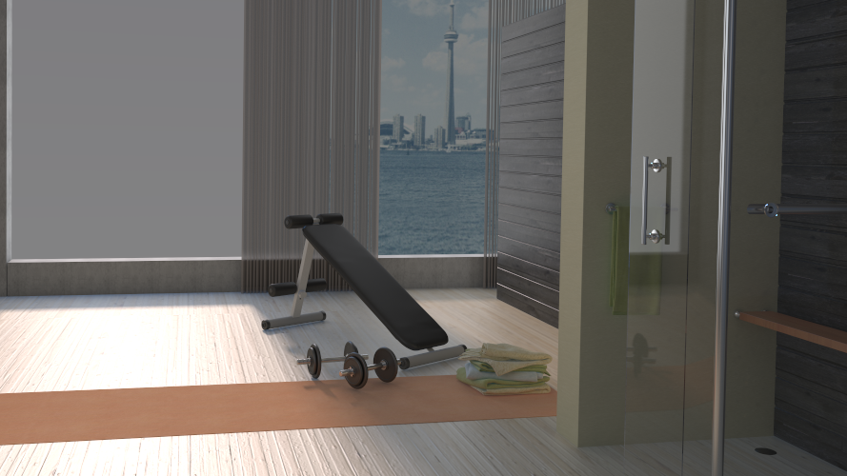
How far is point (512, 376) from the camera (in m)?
4.20
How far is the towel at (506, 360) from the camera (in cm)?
425.3
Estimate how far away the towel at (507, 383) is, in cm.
422.0
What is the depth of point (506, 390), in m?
4.20
